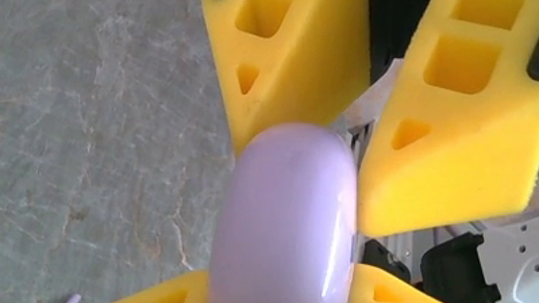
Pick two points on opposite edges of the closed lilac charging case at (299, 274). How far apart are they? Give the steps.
Physical span ≈ 1.9 cm
Endpoints: (209, 263), (350, 281)
Span in the image = √((350 − 209)² + (281 − 263)²) = 142 px
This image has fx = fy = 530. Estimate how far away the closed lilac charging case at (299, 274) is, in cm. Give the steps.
Distance from the camera = focal length × physical span / span in the image = 530 × 1.9 / 142 = 7.1 cm
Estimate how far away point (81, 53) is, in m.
0.46
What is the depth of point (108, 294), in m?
0.36
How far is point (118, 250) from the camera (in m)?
0.38
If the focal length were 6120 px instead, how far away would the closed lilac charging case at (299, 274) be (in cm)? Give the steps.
Distance from the camera = focal length × physical span / span in the image = 6120 × 1.9 / 142 = 81.9 cm
